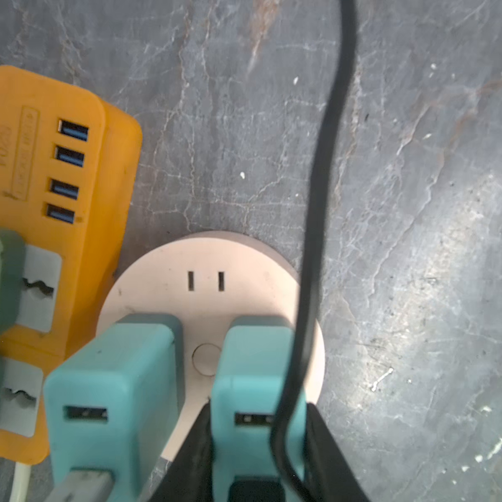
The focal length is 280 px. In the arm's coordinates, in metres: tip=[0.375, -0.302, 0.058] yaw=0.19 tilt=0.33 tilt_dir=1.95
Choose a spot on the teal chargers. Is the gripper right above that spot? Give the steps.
Teal chargers: at (113, 382)
Spot straight below the gripper: (257, 417)
Offset right in the image ≈ -0.039 m
Offset up in the image ≈ 0.021 m
Image right, in the arm's axes = (cos(yaw), sin(yaw)) = (cos(0.19), sin(0.19)) = (0.982, 0.189)
Image up, in the arm's axes = (-sin(yaw), cos(yaw)) = (-0.189, 0.982)
Move = offset right × image right + offset up × image up = -0.039 × (0.982, 0.189) + 0.021 × (-0.189, 0.982) = (-0.042, 0.013) m
New position = tip + move = (0.375, -0.302) + (-0.042, 0.013) = (0.333, -0.289) m
Length of the move = √((-0.042)² + 0.013²) = 0.044 m
Lined up (within 0.02 m)? 0.044 ≥ 0.02, so no
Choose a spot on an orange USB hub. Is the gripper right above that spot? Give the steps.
Orange USB hub: at (35, 143)
Spot straight below the gripper: (257, 417)
Offset right in the image ≈ -0.089 m
Offset up in the image ≈ 0.088 m
Image right, in the arm's axes = (cos(yaw), sin(yaw)) = (cos(0.19), sin(0.19)) = (0.982, 0.189)
Image up, in the arm's axes = (-sin(yaw), cos(yaw)) = (-0.189, 0.982)
Move = offset right × image right + offset up × image up = -0.089 × (0.982, 0.189) + 0.088 × (-0.189, 0.982) = (-0.104, 0.070) m
New position = tip + move = (0.375, -0.302) + (-0.104, 0.070) = (0.271, -0.232) m
Length of the move = √((-0.104)² + 0.070²) = 0.125 m
Lined up (within 0.02 m)? 0.125 ≥ 0.02, so no
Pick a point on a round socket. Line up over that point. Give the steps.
Round socket: at (209, 261)
Spot straight below the gripper: (257, 417)
Offset right in the image ≈ -0.021 m
Offset up in the image ≈ 0.046 m
Image right, in the arm's axes = (cos(yaw), sin(yaw)) = (cos(0.19), sin(0.19)) = (0.982, 0.189)
Image up, in the arm's axes = (-sin(yaw), cos(yaw)) = (-0.189, 0.982)
Move = offset right × image right + offset up × image up = -0.021 × (0.982, 0.189) + 0.046 × (-0.189, 0.982) = (-0.029, 0.041) m
New position = tip + move = (0.375, -0.302) + (-0.029, 0.041) = (0.346, -0.261) m
Length of the move = √((-0.029)² + 0.041²) = 0.050 m
Lined up before moving (within 0.02 m)? 0.050 ≥ 0.02, so no
